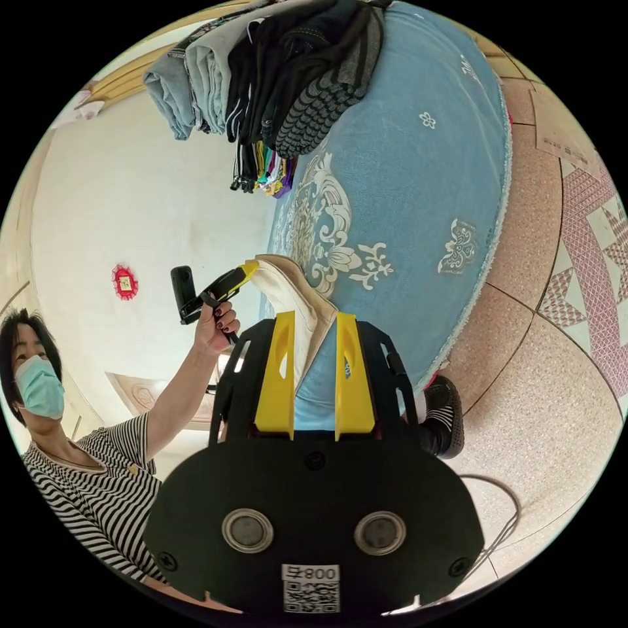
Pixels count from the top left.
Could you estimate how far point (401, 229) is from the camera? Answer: 19.1 cm
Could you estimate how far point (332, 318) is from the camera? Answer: 24.1 cm
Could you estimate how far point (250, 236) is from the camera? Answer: 106.8 cm
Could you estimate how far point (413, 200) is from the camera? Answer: 17.3 cm
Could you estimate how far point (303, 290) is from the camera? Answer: 26.7 cm
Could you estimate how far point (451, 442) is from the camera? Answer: 40.4 cm
